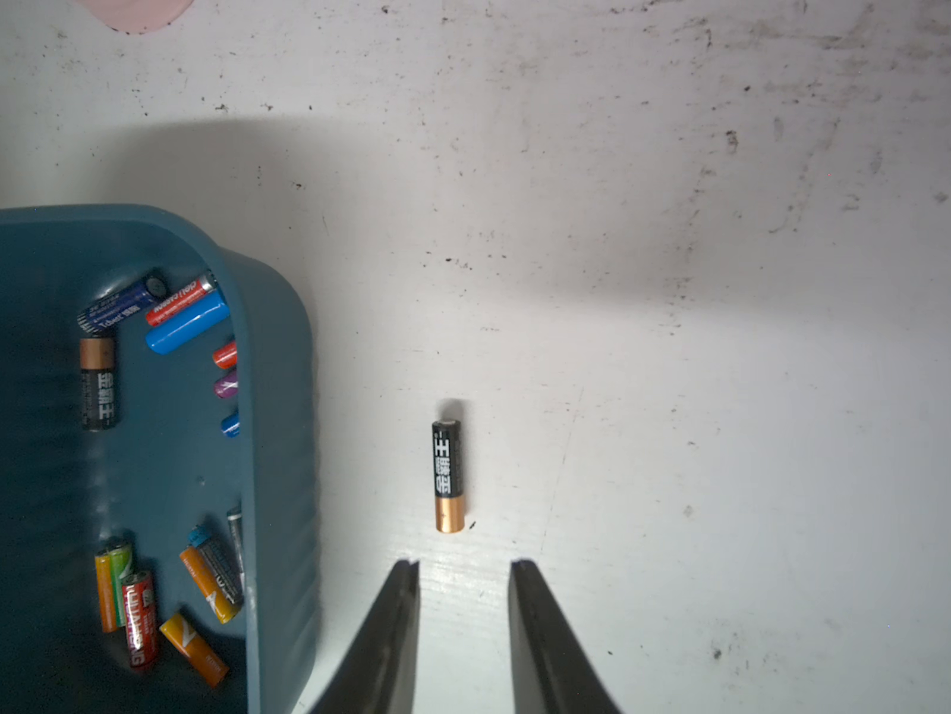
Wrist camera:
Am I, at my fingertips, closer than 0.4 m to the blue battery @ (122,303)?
Yes.
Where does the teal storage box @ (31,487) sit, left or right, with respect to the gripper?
left
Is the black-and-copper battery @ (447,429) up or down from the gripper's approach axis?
down
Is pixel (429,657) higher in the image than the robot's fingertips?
No.
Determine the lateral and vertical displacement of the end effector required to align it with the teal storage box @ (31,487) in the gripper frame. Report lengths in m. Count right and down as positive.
[-0.219, 0.060]
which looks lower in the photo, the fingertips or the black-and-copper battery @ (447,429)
The fingertips.
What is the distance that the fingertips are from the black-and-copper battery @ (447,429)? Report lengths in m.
0.090
